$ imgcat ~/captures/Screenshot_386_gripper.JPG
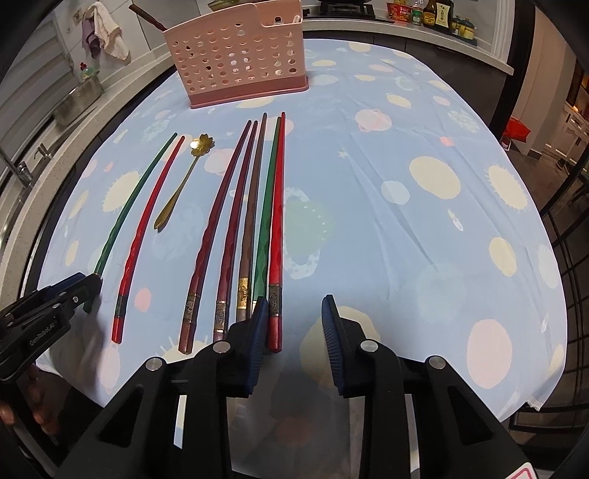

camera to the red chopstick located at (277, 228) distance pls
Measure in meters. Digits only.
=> 0.159
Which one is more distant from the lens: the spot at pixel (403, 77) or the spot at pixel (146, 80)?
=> spot at pixel (146, 80)
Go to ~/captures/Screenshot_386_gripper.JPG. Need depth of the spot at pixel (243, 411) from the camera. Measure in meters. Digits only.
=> 0.104
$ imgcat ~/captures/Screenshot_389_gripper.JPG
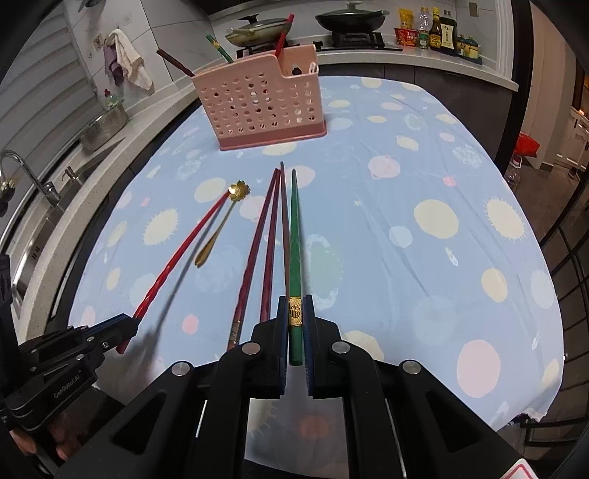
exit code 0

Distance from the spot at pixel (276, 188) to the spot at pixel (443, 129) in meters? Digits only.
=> 0.316
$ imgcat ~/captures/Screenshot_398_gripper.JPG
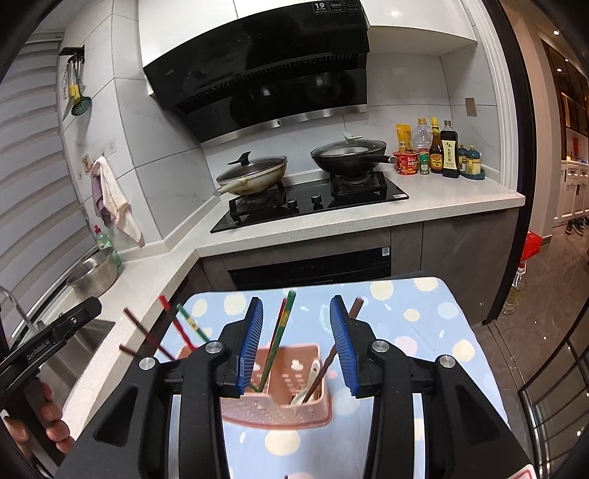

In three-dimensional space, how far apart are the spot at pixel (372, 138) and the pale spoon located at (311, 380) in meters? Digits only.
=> 1.169
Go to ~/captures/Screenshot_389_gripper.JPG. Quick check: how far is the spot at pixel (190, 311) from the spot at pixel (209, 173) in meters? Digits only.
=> 0.218
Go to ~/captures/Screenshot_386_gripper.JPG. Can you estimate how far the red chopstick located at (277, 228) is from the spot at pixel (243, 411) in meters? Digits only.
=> 0.121
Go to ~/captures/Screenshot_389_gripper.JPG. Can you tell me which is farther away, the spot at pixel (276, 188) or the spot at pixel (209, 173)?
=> spot at pixel (209, 173)
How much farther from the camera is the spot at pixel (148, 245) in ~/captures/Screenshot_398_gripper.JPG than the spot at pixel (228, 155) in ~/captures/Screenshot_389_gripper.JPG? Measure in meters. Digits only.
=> 0.447
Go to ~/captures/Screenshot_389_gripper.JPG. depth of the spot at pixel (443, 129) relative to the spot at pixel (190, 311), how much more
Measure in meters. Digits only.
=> 0.103
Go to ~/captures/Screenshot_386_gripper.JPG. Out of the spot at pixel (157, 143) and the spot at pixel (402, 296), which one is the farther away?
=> spot at pixel (157, 143)
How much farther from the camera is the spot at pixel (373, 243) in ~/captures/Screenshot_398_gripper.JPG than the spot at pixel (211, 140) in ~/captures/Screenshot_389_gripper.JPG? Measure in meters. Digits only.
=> 0.338
